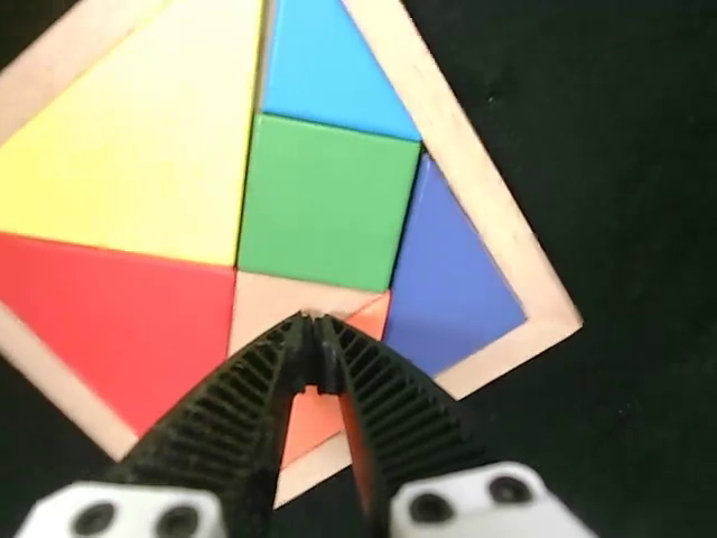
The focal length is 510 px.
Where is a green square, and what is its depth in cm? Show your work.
Position in the image: (325, 201)
Edge pixels: (245, 190), (404, 220)
Apparent span = √((404 - 245)² + (220 - 190)²) = 162 px
Physical span ≈ 3.7 cm
Depth = focal length × physical span / apparent span = 510 × 3.7 / 162 = 11.6 cm
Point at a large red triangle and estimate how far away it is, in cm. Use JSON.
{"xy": [112, 325], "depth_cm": 12.6}
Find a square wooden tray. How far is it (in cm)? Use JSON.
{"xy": [495, 224], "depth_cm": 11.8}
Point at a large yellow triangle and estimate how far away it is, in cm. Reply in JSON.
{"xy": [134, 146], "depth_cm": 11.2}
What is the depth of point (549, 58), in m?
0.113
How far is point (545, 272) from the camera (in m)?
0.122
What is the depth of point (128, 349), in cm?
12.8
